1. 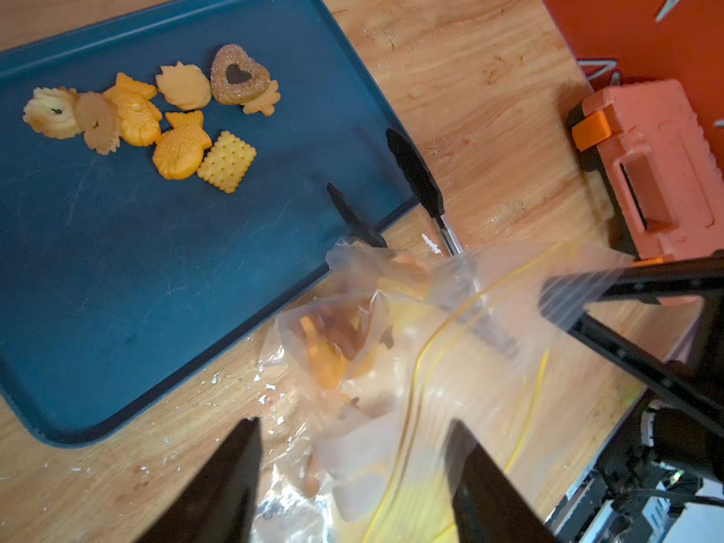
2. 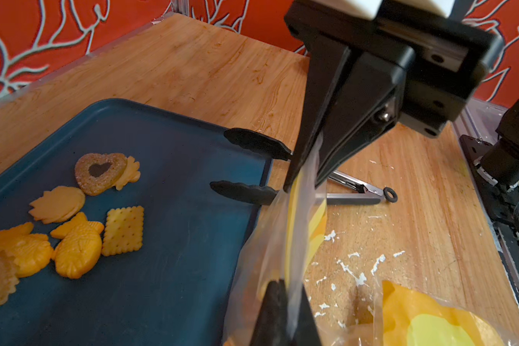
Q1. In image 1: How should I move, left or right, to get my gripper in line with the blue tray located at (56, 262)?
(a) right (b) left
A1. b

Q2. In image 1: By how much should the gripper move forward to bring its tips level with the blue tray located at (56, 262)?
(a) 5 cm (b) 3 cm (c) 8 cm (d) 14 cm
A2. d

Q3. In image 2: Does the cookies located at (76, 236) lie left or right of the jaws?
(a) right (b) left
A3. b

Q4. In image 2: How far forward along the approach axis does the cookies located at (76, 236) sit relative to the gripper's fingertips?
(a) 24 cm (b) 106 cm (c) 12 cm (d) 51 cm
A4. c

